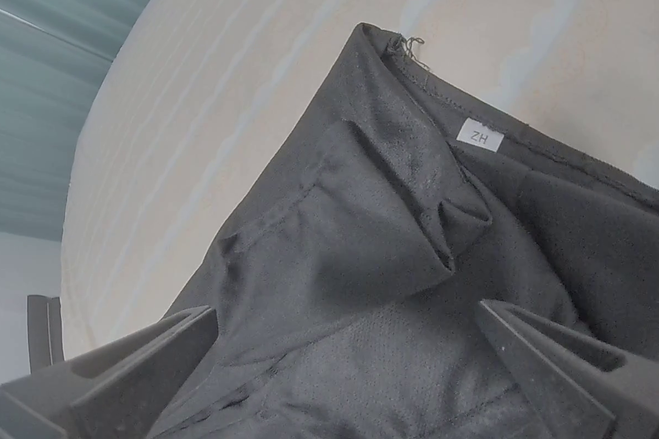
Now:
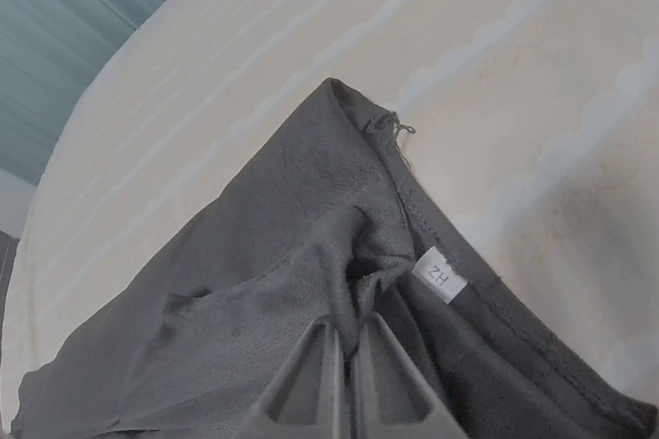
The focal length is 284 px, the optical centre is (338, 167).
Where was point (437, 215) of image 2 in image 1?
[463, 96]
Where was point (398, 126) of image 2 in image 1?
[408, 41]
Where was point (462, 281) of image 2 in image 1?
[499, 135]
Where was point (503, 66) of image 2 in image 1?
out of view
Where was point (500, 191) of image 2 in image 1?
[507, 64]
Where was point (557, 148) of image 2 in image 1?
[540, 22]
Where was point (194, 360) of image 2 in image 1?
[286, 294]
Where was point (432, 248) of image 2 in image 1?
[468, 119]
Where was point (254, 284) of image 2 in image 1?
[326, 202]
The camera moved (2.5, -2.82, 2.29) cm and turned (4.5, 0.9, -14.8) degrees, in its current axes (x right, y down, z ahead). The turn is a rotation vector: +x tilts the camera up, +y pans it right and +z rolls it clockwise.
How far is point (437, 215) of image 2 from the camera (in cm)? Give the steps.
In image 1: (463, 96)
Lens distortion: too large to triangulate
Estimated depth ≈ 11.3 cm
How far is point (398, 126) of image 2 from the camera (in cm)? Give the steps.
In image 1: (408, 41)
Lens distortion: too large to triangulate
Estimated depth ≈ 14.2 cm
